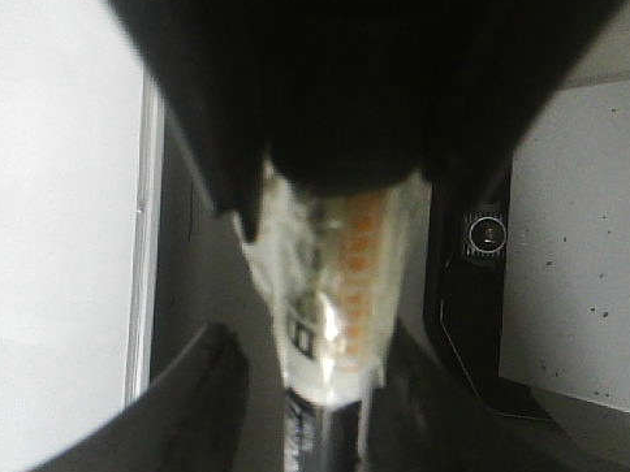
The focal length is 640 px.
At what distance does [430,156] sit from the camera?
0.066 m

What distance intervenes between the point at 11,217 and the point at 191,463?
299 millimetres

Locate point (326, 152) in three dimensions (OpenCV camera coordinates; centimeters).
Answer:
(0.1, -0.8, 6.5)

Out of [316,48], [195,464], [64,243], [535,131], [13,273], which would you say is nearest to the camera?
[316,48]

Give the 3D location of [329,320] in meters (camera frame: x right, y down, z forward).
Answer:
(0.002, 0.010, 0.079)

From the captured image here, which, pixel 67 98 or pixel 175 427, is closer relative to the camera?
pixel 175 427

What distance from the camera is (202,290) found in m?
1.108

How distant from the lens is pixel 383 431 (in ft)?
0.309

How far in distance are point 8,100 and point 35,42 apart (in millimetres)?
37

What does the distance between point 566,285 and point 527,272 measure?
95 mm

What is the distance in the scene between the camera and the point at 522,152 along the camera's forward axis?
828mm

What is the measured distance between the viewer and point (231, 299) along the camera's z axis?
1.103 m

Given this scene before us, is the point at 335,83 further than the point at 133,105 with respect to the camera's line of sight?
No

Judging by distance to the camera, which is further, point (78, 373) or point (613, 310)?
point (613, 310)

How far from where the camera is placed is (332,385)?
0.086 m

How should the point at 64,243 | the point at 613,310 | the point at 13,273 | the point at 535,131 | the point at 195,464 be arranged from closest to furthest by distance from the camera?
the point at 195,464
the point at 13,273
the point at 64,243
the point at 613,310
the point at 535,131

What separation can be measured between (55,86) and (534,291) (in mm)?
604

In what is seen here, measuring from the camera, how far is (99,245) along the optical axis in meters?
0.387

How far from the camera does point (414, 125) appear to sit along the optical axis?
6.4cm

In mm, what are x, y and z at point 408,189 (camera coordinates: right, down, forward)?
(10, -5, 69)

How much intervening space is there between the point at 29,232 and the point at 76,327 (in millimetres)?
65

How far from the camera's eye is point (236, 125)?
61 millimetres
